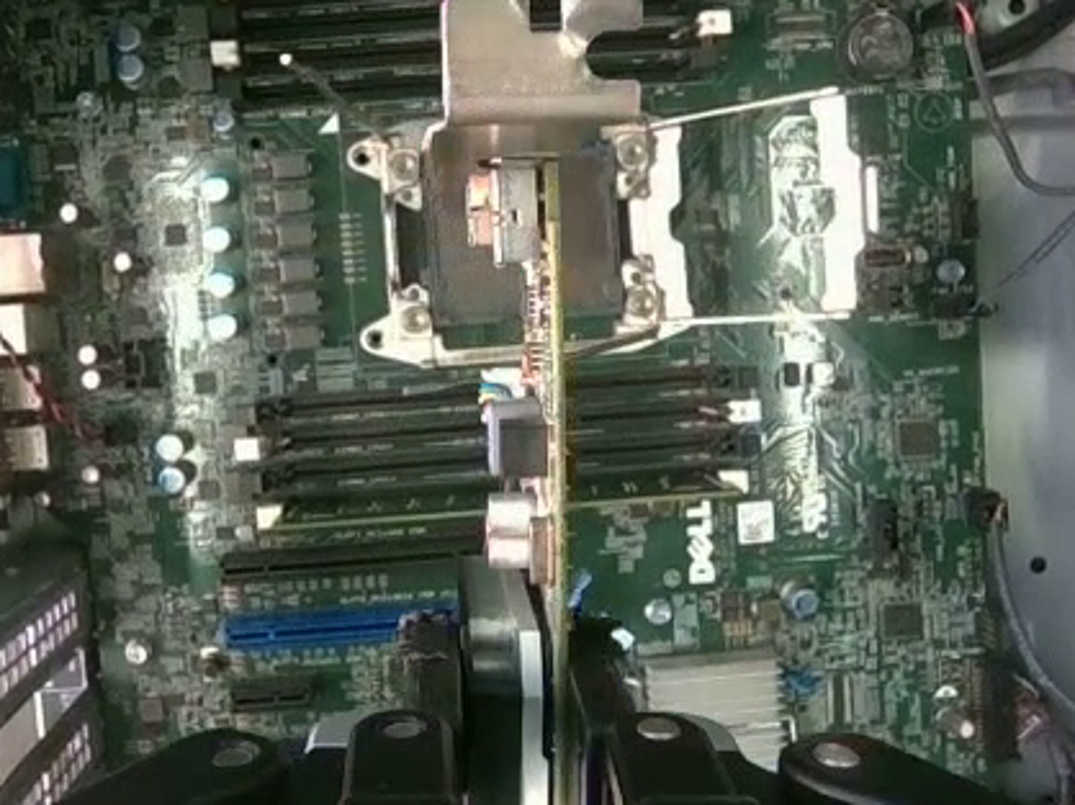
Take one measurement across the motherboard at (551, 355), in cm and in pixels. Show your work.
True size ≈ 29.1 cm
Edge pixels: (43, 365), (979, 348)
Size in pixels = √((979 - 43)² + (365 - 348)²) = 936 px
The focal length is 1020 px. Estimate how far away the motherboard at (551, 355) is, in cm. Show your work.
Distance = focal length · true size / size in pixels = 1020 · 29.1 / 936 = 31.7 cm
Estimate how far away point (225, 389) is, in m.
0.31
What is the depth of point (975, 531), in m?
0.32
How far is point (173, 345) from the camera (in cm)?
31.2
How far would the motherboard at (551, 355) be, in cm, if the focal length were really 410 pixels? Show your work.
Distance = focal length · true size / size in pixels = 410 · 29.1 / 936 = 12.7 cm
